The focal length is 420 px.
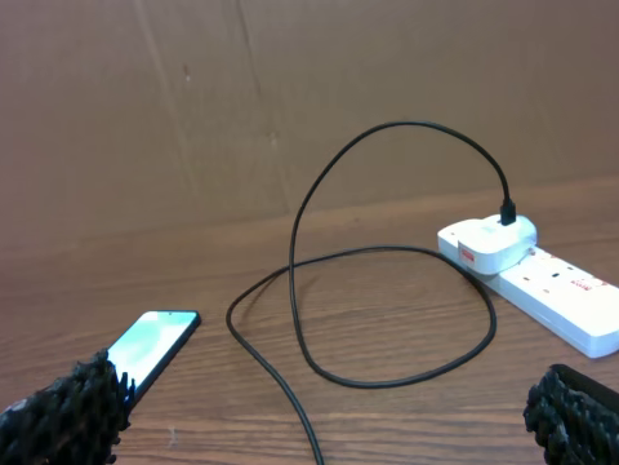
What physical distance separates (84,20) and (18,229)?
397 millimetres

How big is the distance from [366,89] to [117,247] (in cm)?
45.6

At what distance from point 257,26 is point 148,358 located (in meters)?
0.422

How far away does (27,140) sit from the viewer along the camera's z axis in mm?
689

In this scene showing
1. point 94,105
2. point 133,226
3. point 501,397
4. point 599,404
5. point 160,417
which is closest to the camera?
point 599,404

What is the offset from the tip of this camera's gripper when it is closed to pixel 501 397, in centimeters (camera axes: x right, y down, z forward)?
(12.8, 8.2, 19.0)

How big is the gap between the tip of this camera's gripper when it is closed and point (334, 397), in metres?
0.245

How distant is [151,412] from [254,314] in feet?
0.428

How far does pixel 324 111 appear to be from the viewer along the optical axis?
0.582 metres

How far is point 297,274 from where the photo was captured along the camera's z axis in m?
0.493

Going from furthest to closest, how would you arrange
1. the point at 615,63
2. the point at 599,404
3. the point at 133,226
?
the point at 133,226 → the point at 615,63 → the point at 599,404

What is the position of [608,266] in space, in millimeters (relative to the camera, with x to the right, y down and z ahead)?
(285, 33, 377)

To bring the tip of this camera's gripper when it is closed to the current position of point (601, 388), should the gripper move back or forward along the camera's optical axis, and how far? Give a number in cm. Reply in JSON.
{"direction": "back", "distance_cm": 2.0}

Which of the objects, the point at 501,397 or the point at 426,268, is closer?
the point at 501,397

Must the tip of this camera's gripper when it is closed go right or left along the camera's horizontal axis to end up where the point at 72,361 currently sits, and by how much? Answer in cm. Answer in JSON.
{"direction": "left", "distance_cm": 24.7}

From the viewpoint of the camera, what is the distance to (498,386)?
0.293 meters

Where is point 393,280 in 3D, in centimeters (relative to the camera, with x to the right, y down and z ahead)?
(9.0, 5.1, 43.8)

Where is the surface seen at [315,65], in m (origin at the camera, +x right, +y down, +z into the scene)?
(0.009, -0.223, 0.557)

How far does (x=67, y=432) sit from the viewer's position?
76 mm

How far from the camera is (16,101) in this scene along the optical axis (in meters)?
0.662

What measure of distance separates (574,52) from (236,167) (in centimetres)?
47.9

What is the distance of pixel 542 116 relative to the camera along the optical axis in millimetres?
529

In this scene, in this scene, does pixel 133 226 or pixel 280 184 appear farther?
pixel 133 226

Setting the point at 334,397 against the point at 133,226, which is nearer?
the point at 334,397

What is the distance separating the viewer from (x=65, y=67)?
0.623 m

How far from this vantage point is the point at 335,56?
547 millimetres

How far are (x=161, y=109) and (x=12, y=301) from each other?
1.099ft
